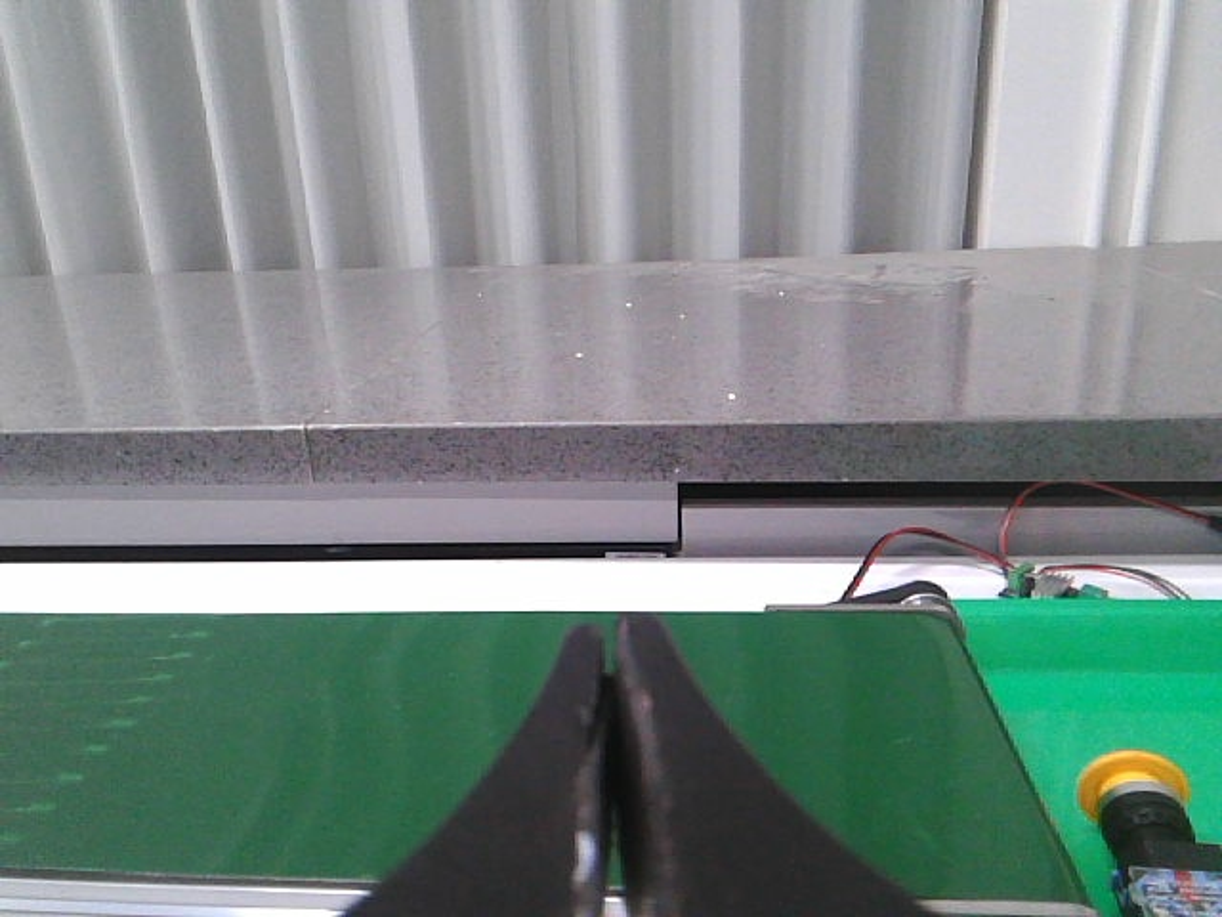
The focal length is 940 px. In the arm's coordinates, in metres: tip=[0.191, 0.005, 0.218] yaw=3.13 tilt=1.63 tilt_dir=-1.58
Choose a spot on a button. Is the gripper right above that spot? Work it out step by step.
Button: at (1146, 814)
Spot straight below the gripper: below the picture
Offset right in the picture ~ 0.174 m
Offset up in the picture ~ 0.178 m
Picture right, in the arm's axes = (cos(yaw), sin(yaw)) = (cos(3.13), sin(3.13)) = (-1.000, 0.012)
Picture up, in the arm's axes = (-sin(yaw), cos(yaw)) = (-0.012, -1.000)
Move = offset right * picture right + offset up * picture up = 0.174 * (-1.000, 0.012) + 0.178 * (-0.012, -1.000) = (-0.176, -0.176) m
Goal = tip + move = (0.191, 0.005) + (-0.176, -0.176) = (0.015, -0.171) m
Length of the move = sqrt((-0.176)**2 + (-0.176)**2) = 0.249 m
Lined up (within 0.02 m)? 0.249 >= 0.02, so no
